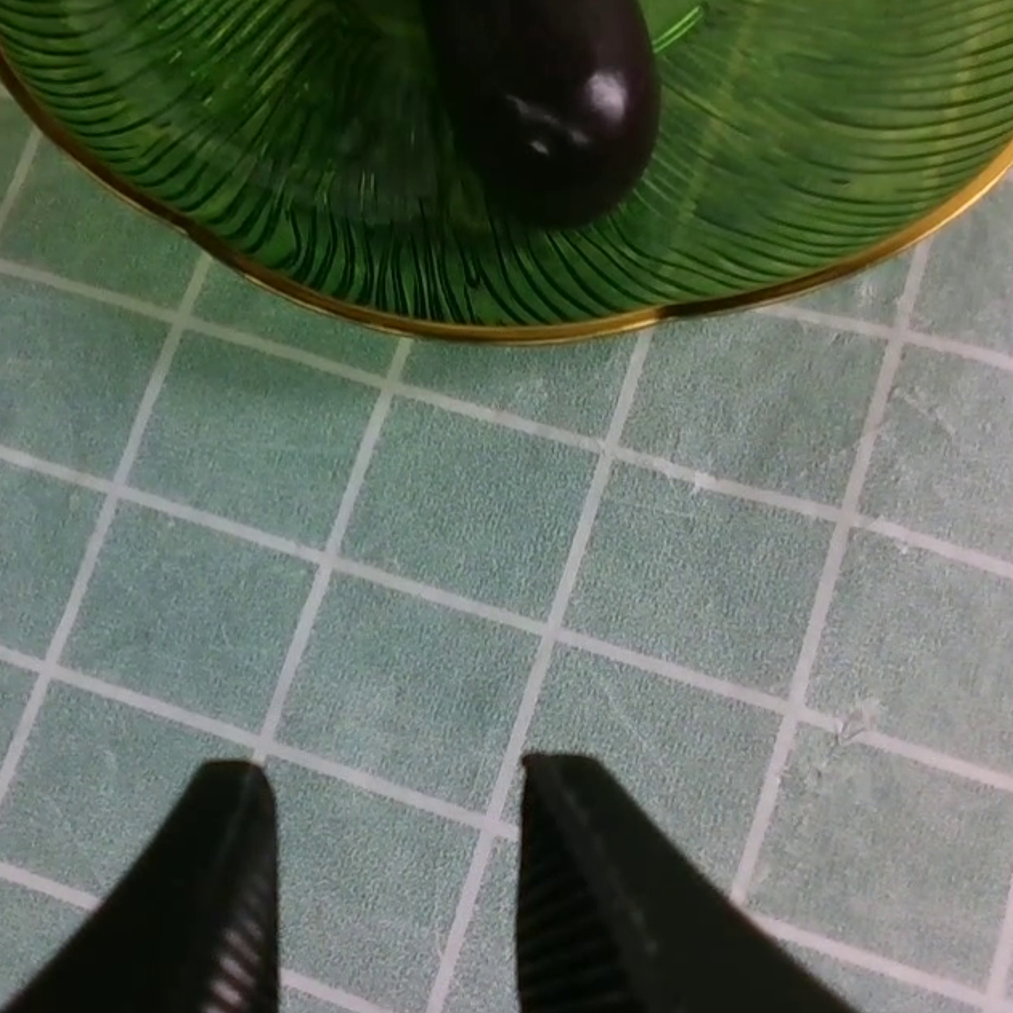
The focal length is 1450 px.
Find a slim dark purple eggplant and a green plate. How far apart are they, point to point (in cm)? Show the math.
Slim dark purple eggplant: at (530, 10), depth ≈ 28.1 cm
Green plate: at (195, 15), depth ≈ 32.9 cm
Gap across the image ≈ 7.1 cm
Depth gap = 32.9 - 28.1 = 4.8 cm
Distance = √(gap across the image² + depth gap²) = √(7.1² + 4.8²) = 8.6 cm
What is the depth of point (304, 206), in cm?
31.2
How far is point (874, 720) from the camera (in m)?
0.28
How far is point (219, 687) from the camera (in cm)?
29.1
